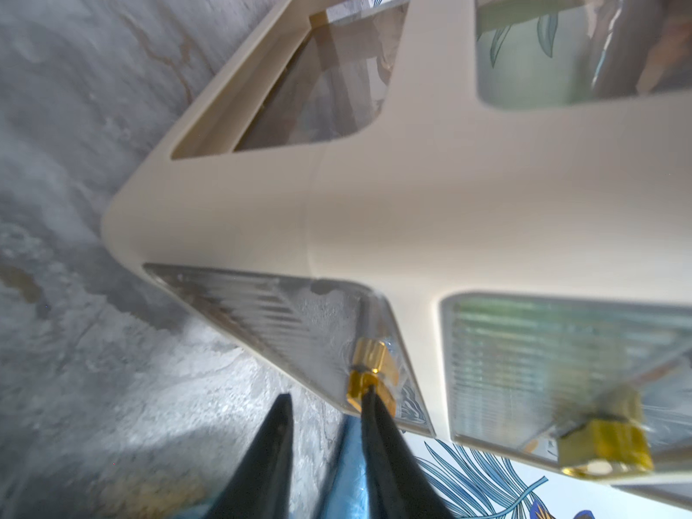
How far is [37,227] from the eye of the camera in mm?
64

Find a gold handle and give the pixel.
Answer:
[370, 369]

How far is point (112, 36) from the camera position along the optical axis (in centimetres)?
7.6

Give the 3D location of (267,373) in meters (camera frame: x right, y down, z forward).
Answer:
(-0.042, 0.056, 0.153)

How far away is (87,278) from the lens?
0.074 m

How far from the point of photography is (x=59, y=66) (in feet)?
0.215

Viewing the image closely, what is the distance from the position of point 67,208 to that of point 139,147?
27 mm

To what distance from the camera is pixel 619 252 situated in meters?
0.040

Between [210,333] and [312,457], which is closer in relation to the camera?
[210,333]

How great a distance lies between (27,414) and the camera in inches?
2.55

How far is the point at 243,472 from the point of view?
65 millimetres

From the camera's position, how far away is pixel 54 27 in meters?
0.064

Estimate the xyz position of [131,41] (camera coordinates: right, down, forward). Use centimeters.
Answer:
(-6.4, -6.1, 8.1)

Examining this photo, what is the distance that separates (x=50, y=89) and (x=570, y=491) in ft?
2.137

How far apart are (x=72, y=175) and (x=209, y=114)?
38 millimetres

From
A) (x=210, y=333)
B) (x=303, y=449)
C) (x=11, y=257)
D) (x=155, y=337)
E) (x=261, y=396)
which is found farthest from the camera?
(x=303, y=449)

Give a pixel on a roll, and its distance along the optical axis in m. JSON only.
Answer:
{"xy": [348, 472], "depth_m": 0.236}

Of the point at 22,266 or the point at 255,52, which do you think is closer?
the point at 22,266

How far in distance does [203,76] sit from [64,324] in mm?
89
